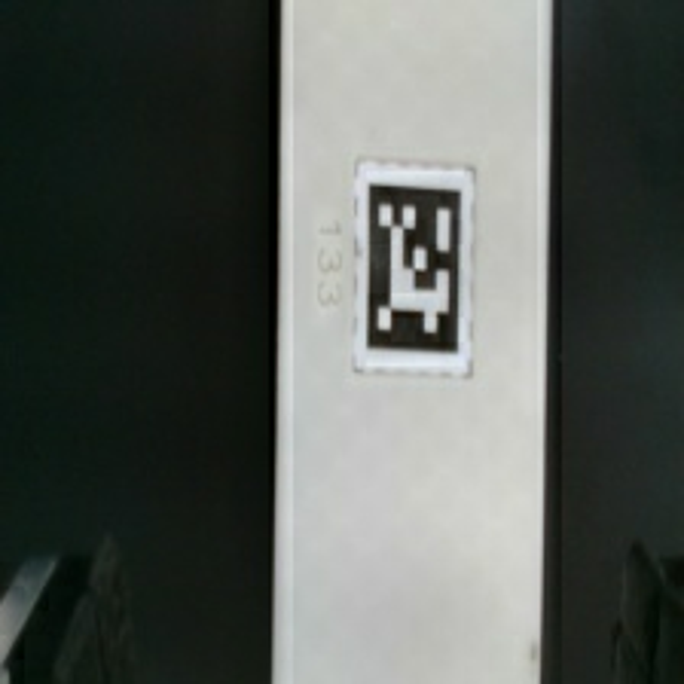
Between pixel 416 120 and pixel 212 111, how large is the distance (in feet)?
0.188

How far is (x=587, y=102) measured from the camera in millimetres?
136

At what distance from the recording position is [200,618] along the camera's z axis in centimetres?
12.9

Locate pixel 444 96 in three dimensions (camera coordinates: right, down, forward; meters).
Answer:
(0.021, -0.029, 0.102)

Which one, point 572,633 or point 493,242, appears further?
point 572,633

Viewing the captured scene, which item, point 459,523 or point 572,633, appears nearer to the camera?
point 459,523

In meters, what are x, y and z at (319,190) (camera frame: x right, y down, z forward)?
(-0.006, -0.017, 0.100)

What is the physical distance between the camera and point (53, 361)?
126 mm

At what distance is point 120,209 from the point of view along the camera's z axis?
12.6 centimetres

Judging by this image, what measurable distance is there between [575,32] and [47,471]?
15.7 centimetres

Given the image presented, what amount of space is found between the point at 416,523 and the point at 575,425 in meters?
0.061

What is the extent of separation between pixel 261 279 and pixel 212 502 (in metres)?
0.036

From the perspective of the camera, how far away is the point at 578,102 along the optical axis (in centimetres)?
13.6

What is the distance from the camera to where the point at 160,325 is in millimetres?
128

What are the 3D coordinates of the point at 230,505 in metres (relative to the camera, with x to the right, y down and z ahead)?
(-0.031, 0.026, 0.130)

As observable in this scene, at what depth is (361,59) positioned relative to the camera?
10.1cm

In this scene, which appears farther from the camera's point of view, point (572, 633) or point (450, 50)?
point (572, 633)

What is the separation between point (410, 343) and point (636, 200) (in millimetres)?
81

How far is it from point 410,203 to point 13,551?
0.371ft

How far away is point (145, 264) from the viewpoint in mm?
127

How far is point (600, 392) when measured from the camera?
13.8 centimetres
